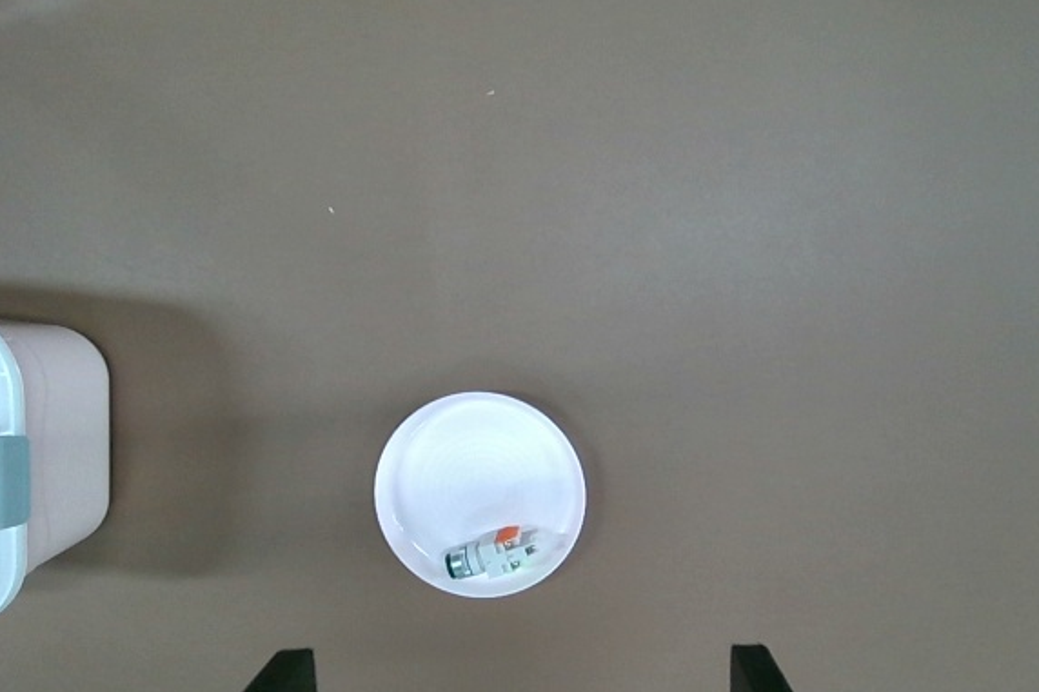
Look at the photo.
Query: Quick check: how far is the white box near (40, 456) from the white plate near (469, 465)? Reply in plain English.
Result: Close to 12.7 inches.
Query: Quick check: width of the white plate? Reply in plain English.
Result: Looks like 7.3 inches.
